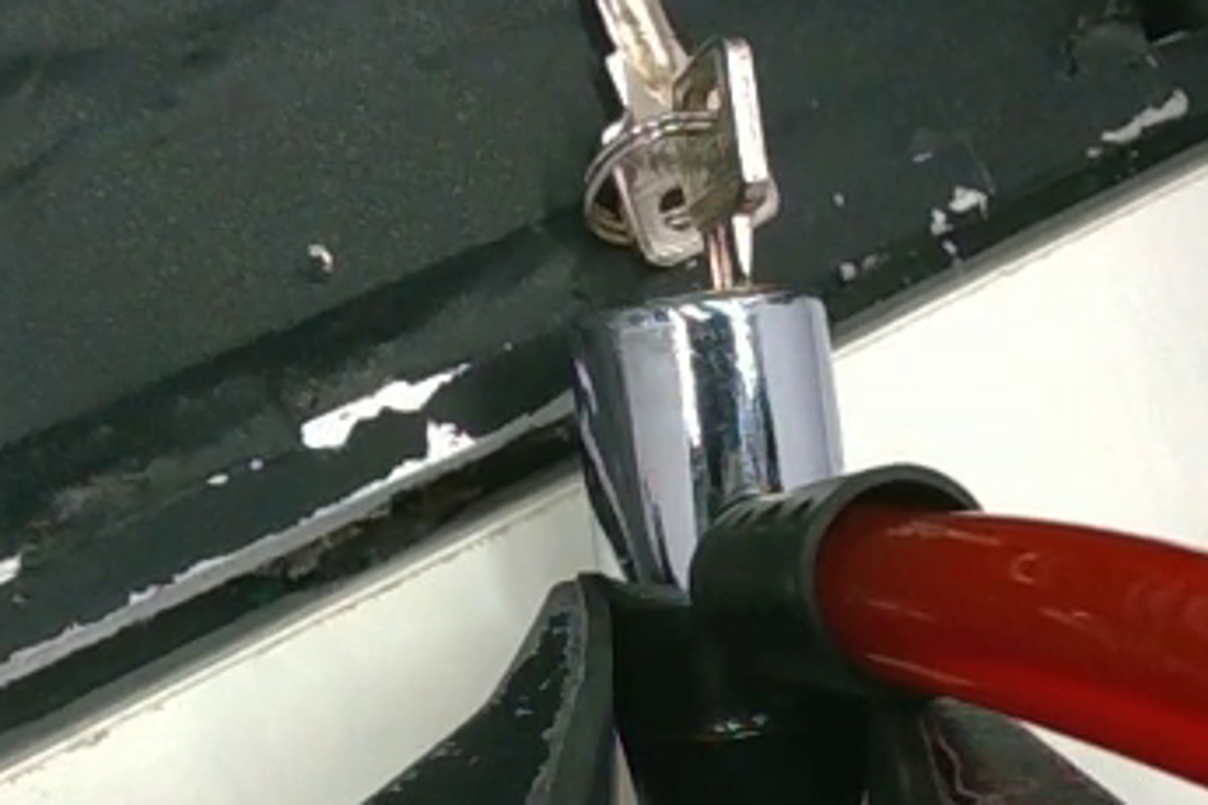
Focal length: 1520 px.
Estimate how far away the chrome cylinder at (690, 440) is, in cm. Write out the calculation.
Real size: about 2.3 cm
Endpoints: (584, 451), (838, 426)
Size in pixels = sqrt((838 - 584)^2 + (451 - 426)^2) = 255 px
Depth = focal length * real size / size in pixels = 1520 * 2.3 / 255 = 13.7 cm
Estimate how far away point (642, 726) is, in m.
0.13
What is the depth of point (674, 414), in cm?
13.4
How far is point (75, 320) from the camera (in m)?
0.14
